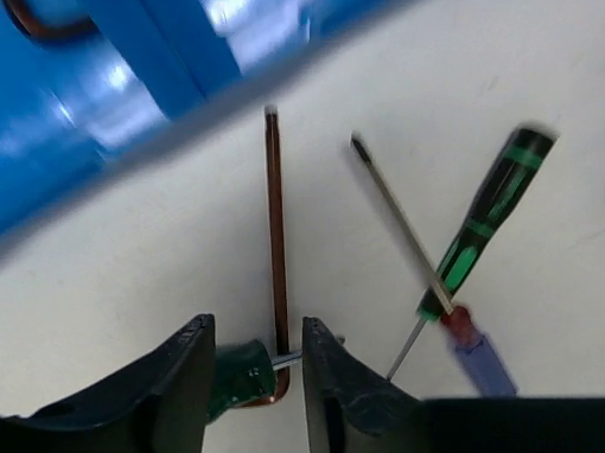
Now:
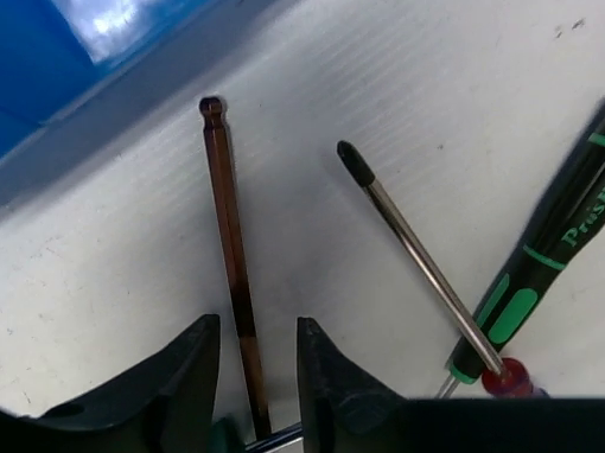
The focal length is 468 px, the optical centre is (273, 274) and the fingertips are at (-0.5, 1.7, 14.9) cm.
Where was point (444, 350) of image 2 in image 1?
[416, 298]
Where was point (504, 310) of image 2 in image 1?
[455, 263]
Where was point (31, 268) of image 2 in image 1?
[138, 213]
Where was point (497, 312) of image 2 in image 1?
[450, 265]
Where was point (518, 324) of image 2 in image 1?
[464, 274]
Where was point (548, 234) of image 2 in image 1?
[481, 210]
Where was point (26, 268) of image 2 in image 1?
[135, 212]
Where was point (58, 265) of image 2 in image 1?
[157, 212]
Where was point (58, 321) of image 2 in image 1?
[150, 255]
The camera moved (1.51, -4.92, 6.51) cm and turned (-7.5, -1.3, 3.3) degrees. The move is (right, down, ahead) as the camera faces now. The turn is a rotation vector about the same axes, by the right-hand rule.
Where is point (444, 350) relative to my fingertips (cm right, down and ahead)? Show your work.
In image 1: (416, 298)
Lens distortion: small
Without the rotation = (416, 298) rotated by (7.5, 1.3, -3.3) degrees = (428, 228)
Parallax in y = 228 - 350 = -122 px
Pixels from centre = 228 - 274 = -46 px
Depth = (focal length × move down - pixels from centre × move ahead) / parallax = (468 × (-4.92) - (-46) × 6.51) / (-122) = (-2302.56 - (-299.46)) / (-122) = -2003.1 / (-122) = 16.4 cm
Right of the camera = (x - centre x) × depth / focal length = (444 - 273) × 16.4 / 468 = 6.0 cm
Down from the camera = (y - centre y) × depth / focal length = (350 - 274) × 16.4 / 468 = 2.7 cm
Offset = (right, down, depth) - fingertips = (6.0, 2.7, 16.4) - (-0.5, 1.7, 14.9) = (6.5, 1.0, 1.5) cm
Is that point where the fingertips would close? no
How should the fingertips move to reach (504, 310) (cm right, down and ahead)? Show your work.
In image 1: (455, 263)
Lens distortion: small
Without the rotation = (455, 263) rotated by (7.5, 1.3, -3.3) degrees = (467, 190)
Parallax in y = 190 - 310 = -120 px
Pixels from centre = 190 - 274 = -84 px
Depth = (focal length × move down - pixels from centre × move ahead) / parallax = (468 × (-4.92) - (-84) × 6.51) / (-120) = (-2302.56 - (-546.84)) / (-120) = -1755.72 / (-120) = 14.6 cm
Right of the camera = (x - centre x) × depth / focal length = (504 - 273) × 14.6 / 468 = 7.2 cm
Down from the camera = (y - centre y) × depth / focal length = (310 - 274) × 14.6 / 468 = 1.1 cm
Offset = (right, down, depth) - fingertips = (7.2, 1.1, 14.6) - (-0.5, 1.7, 14.9) = (7.7, -0.6, -0.3) cm
Is that point where the fingertips would close? no
